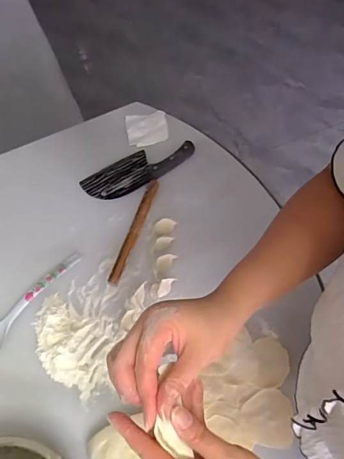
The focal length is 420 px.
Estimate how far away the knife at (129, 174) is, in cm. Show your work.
Edge pixels: (88, 194), (192, 142)
Physical size across the view ≈ 24.6 cm
Size in pixels = √((192 - 88)² + (194 - 142)²) = 116 px
Distance from the camera = focal length × physical size / size in pixels = 420 × 24.6 / 116 = 89.1 cm
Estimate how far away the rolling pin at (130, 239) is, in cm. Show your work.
Edge pixels: (156, 180), (112, 284)
Physical size across the view ≈ 22.1 cm
Size in pixels = √((156 - 112)² + (284 - 180)²) = 113 px
Distance from the camera = focal length × physical size / size in pixels = 420 × 22.1 / 113 = 82.1 cm
